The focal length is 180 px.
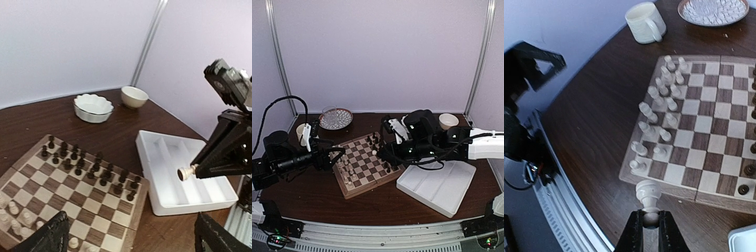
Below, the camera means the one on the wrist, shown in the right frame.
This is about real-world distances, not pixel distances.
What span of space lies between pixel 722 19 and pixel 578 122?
0.483 metres

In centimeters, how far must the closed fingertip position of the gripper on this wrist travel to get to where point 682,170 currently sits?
19.1

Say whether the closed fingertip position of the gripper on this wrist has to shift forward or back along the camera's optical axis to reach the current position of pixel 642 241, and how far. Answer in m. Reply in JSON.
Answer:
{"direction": "back", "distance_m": 0.028}

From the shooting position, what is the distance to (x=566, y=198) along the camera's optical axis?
386 mm

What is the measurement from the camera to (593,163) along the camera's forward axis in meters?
0.390

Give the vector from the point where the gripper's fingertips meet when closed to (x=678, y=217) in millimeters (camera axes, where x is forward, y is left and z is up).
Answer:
(170, -67, -99)

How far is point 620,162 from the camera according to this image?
0.357m

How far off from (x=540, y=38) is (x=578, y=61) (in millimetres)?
172

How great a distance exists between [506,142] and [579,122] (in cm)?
20.2

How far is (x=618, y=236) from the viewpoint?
294 mm

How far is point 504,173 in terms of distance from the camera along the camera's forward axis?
578mm

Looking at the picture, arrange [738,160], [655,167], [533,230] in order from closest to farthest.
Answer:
[738,160] → [655,167] → [533,230]

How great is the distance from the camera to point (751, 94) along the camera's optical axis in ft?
0.844

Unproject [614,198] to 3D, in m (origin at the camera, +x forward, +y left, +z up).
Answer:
(0.332, 0.032, -0.142)

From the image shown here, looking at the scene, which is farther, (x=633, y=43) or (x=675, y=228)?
(x=633, y=43)

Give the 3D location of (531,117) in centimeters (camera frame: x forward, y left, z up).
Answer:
(60.7, 37.4, 3.0)

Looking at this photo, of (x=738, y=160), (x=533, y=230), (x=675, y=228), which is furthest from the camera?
(x=533, y=230)

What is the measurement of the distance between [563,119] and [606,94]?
0.520ft

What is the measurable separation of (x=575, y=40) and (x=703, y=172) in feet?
1.871

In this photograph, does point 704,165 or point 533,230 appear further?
point 533,230

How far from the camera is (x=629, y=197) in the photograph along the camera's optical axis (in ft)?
1.043

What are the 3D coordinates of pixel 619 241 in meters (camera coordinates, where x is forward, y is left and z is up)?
(0.065, 0.005, -0.049)

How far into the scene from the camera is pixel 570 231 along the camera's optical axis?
34.4cm

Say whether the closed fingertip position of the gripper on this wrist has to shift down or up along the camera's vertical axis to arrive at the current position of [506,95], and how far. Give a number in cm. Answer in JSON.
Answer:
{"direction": "up", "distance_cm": 8.9}

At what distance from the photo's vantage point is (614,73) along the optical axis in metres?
0.482

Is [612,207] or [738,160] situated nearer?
[738,160]

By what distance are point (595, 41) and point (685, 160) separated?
541 mm
